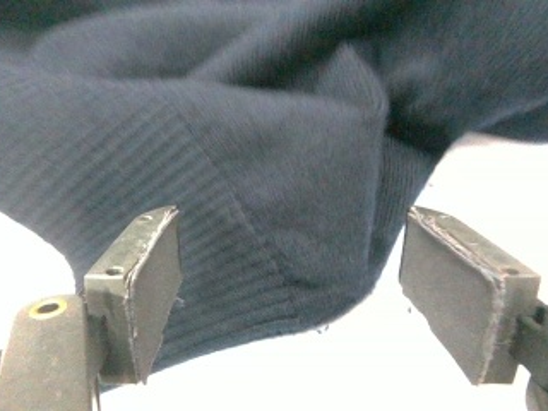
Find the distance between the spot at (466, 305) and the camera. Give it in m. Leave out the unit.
0.074
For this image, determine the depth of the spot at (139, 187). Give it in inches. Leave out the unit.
5.0
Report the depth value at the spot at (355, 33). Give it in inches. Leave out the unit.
6.5
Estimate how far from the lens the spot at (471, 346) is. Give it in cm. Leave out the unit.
7.3
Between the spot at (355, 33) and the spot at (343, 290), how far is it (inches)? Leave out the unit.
4.3
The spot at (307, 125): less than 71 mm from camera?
No.
